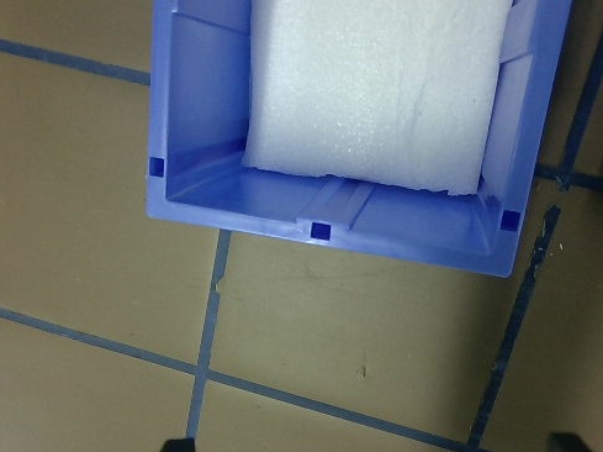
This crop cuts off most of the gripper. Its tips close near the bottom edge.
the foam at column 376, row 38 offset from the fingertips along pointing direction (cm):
23
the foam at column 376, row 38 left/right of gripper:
right
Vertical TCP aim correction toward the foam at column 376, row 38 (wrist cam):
up
